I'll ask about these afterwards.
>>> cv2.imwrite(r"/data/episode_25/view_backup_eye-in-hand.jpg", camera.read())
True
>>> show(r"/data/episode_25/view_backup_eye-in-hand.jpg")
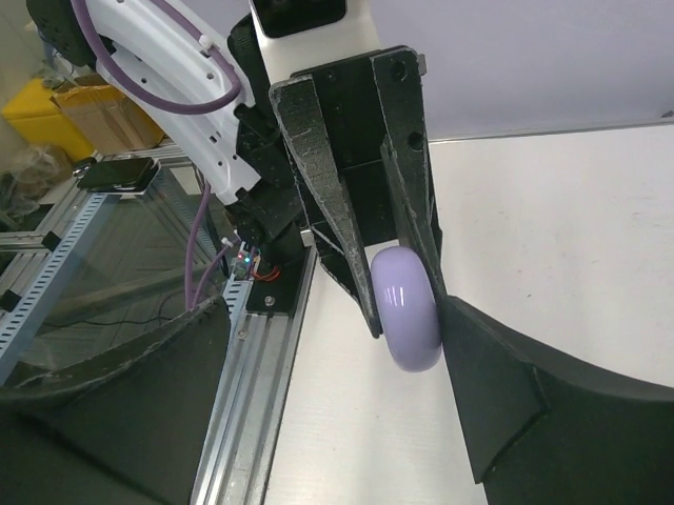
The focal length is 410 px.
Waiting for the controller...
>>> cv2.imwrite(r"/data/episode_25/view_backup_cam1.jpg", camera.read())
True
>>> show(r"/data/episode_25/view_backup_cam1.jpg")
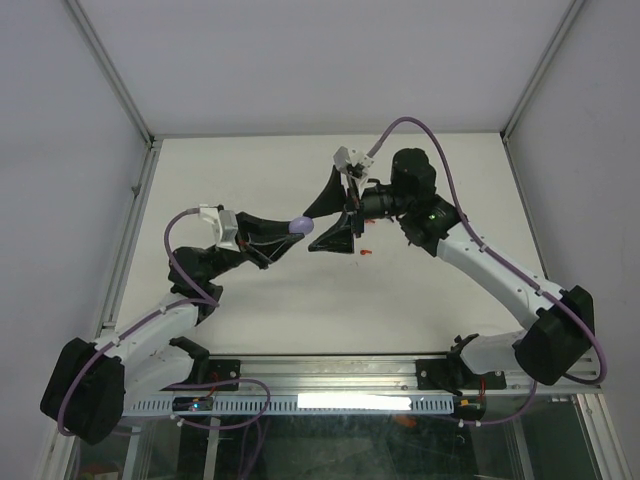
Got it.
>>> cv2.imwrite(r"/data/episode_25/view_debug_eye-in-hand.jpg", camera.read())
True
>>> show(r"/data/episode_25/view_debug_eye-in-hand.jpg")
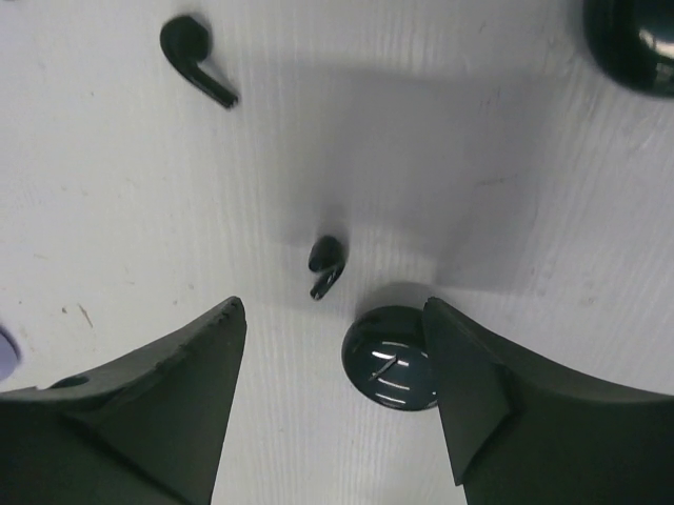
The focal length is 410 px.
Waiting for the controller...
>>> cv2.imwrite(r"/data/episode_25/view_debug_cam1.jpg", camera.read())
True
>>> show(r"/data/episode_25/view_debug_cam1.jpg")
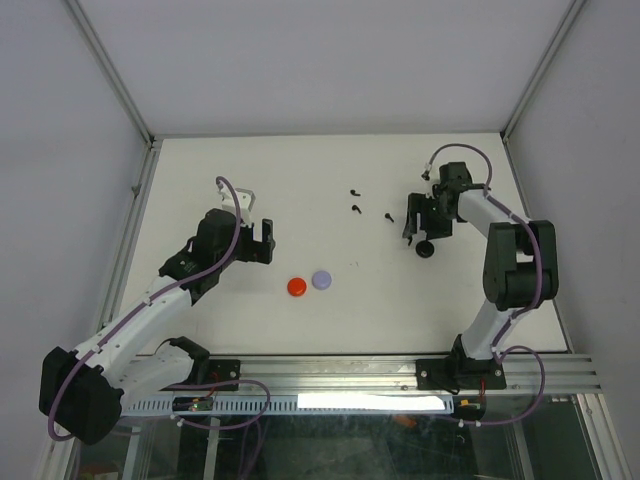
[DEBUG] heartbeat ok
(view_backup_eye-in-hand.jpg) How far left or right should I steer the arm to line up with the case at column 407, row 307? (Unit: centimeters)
Estimate: 2.5 cm to the right.
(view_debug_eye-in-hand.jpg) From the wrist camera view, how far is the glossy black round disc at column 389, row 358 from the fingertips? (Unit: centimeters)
3.1 cm from the fingertips.
